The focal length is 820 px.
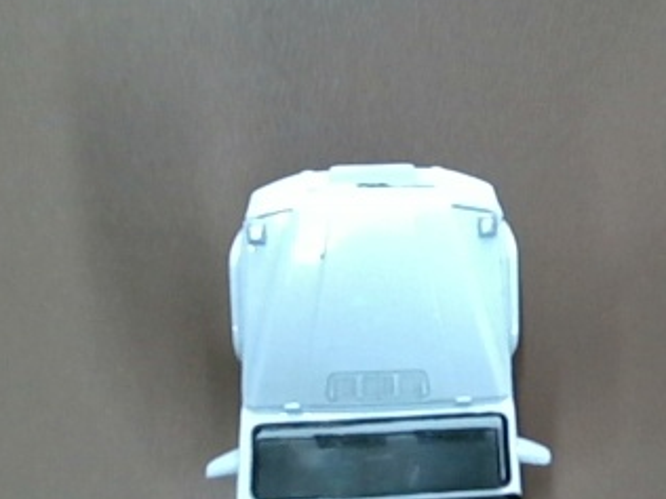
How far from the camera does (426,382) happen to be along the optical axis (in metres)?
0.138

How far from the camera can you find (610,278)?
16.5 cm

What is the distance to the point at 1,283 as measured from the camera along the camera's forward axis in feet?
0.567

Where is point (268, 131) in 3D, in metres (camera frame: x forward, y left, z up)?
(0.167, 0.012, 0.023)

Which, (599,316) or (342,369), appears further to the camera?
(599,316)

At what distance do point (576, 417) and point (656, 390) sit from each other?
1.8 cm

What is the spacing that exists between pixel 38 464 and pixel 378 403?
8.0cm

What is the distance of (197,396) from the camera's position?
0.172 m

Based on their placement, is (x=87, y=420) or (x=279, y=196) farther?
(x=87, y=420)

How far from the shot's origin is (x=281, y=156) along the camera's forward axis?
0.548 feet

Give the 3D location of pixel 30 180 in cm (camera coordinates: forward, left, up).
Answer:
(17.1, 5.9, 1.4)

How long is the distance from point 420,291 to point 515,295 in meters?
0.021

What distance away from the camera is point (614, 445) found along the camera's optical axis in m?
0.167

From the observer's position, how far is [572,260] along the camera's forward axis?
0.541 feet

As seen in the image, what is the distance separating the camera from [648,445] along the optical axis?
167mm

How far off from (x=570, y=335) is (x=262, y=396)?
0.067 m

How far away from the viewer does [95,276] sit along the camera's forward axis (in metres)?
0.172

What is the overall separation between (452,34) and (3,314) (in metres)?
0.106

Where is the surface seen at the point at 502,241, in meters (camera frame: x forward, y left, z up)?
(0.147, -0.031, 0.002)

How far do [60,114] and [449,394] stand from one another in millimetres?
95

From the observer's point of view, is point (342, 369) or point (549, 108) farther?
point (549, 108)
